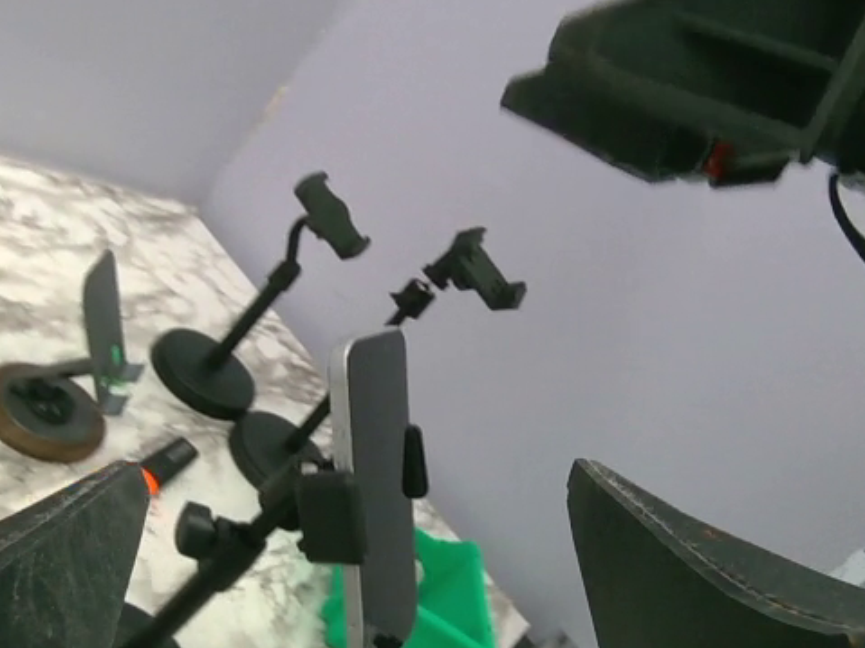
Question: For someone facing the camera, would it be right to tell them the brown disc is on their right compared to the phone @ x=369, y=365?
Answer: Yes.

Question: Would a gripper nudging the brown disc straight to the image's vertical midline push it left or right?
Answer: Right.

